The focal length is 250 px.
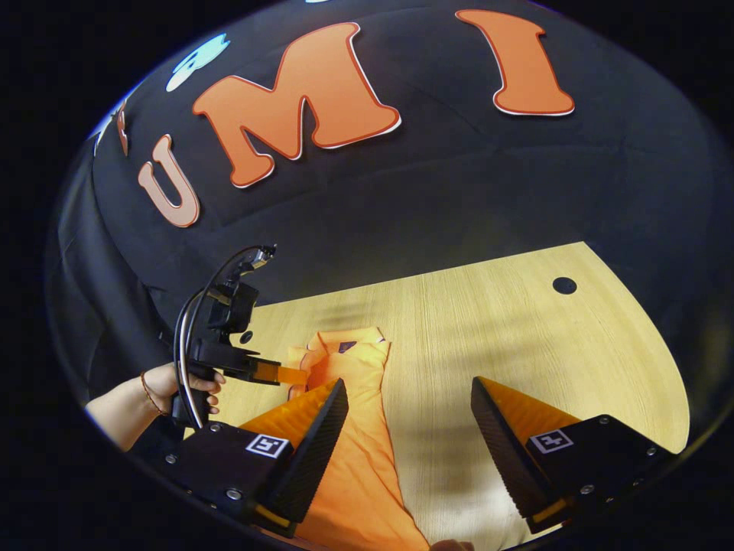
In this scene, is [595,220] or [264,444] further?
[595,220]

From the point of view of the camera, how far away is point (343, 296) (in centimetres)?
65.5

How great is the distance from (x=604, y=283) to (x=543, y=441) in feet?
1.688

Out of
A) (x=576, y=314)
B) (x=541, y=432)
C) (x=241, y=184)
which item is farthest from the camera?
(x=241, y=184)

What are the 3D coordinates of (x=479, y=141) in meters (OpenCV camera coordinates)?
(0.171, -0.250, 0.310)

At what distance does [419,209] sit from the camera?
0.440 metres

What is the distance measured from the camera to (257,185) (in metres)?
0.432

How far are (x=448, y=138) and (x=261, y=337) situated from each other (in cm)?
70.5

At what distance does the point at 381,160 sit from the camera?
37.0 cm

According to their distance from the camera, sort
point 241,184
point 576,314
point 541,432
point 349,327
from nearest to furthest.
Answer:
point 541,432 → point 576,314 → point 241,184 → point 349,327

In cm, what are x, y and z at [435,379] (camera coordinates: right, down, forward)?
(10.7, 19.2, 35.4)

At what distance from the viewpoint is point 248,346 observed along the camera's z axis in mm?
639

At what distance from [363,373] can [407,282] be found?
285 millimetres

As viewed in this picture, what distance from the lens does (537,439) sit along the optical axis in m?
0.053

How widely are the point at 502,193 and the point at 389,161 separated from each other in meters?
0.217

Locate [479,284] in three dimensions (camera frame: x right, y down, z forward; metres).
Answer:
(0.247, 0.021, 0.496)

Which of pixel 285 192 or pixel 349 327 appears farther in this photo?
pixel 349 327

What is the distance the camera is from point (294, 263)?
605mm

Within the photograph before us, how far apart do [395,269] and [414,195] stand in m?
0.222

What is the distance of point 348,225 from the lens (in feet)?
1.614

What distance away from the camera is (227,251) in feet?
1.943

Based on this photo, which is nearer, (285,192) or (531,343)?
(531,343)

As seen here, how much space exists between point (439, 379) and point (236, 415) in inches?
18.96
